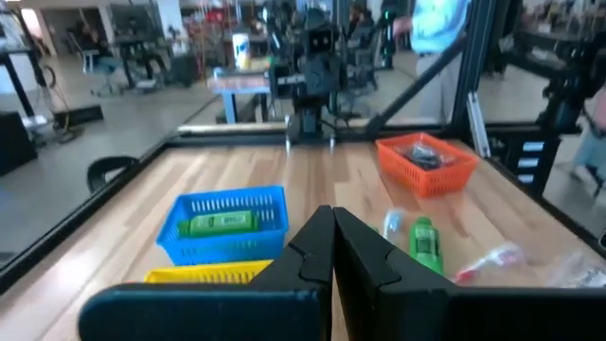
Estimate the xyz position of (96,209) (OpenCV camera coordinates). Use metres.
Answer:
(-0.375, 0.064, 0.545)

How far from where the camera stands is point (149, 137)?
3586mm

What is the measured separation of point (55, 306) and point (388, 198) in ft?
1.61

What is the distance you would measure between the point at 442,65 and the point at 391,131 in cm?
19.3

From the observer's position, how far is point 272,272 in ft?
0.20

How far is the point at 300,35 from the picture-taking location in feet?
1.90

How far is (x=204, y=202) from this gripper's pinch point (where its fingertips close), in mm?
388

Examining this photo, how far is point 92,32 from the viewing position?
4140 mm

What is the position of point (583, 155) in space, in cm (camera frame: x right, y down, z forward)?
(224.7, -14.7, 244.9)

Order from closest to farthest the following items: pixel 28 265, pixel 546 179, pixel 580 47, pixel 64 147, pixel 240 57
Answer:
pixel 28 265, pixel 580 47, pixel 546 179, pixel 240 57, pixel 64 147

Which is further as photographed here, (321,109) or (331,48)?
(321,109)

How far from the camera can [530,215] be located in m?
0.47

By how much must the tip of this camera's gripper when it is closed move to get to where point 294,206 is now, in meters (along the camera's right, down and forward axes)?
(-0.029, 0.038, 0.424)

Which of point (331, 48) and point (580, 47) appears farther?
point (580, 47)

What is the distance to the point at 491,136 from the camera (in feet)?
2.58

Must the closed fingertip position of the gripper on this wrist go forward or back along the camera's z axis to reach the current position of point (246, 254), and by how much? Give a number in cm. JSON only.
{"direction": "forward", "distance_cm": 27.4}

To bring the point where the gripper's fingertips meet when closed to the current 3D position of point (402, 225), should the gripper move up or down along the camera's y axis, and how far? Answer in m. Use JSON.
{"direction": "down", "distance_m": 0.060}

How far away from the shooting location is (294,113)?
2.509ft

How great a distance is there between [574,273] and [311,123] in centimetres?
56.7

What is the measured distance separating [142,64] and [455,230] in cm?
502.3

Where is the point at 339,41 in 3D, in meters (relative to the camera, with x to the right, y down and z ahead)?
(0.065, -0.252, 0.582)

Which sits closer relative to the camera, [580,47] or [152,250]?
[152,250]

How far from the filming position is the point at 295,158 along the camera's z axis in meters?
0.72

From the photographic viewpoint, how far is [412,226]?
424mm

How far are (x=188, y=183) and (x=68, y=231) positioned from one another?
0.707ft

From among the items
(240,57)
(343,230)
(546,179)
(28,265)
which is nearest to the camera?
(343,230)

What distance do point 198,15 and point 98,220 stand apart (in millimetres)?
4367
